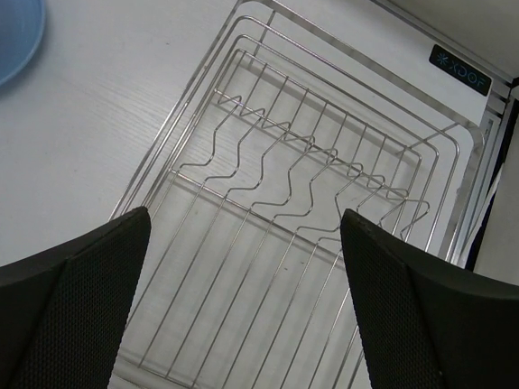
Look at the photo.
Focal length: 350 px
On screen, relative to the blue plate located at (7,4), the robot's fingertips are lower.
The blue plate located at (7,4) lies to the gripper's left.
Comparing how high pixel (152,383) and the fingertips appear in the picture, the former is lower.
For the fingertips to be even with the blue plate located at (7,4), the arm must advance 12.4in.
